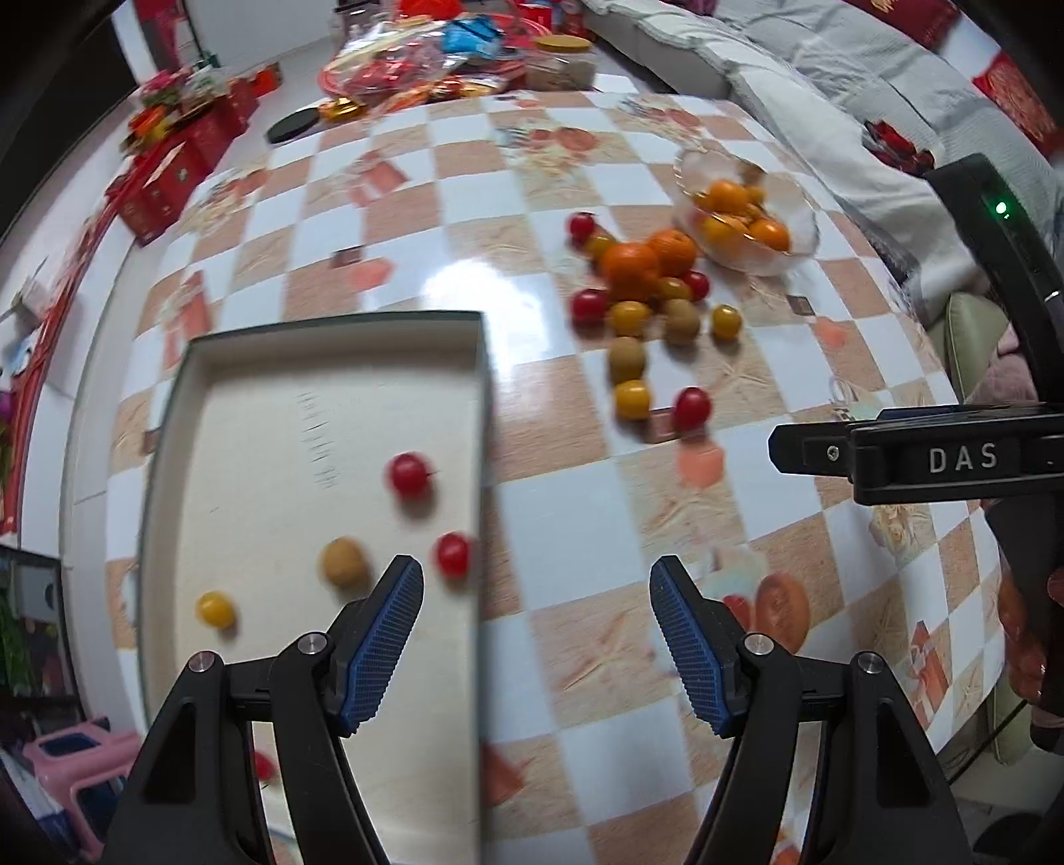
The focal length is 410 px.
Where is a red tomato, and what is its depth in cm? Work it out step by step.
Pixel: (692, 406)
Edge pixels: (691, 386), (691, 429)
Span in pixels = 429 - 386 = 43 px
Real span ~ 2.3 cm
Depth = focal length * real span / span in pixels = 410 * 2.3 / 43 = 21.9 cm
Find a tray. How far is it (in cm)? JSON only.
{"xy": [286, 424], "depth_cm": 21.1}
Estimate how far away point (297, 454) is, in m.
0.206
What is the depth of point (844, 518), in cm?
21.0
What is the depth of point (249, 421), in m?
0.211
